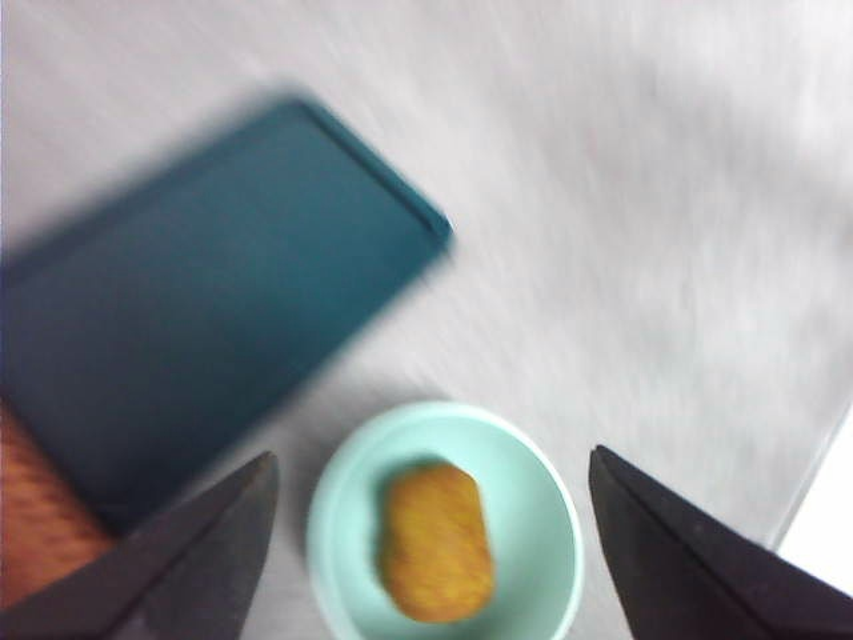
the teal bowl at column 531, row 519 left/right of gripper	right
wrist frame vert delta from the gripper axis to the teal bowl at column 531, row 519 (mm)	down 136
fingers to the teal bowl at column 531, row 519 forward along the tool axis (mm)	154
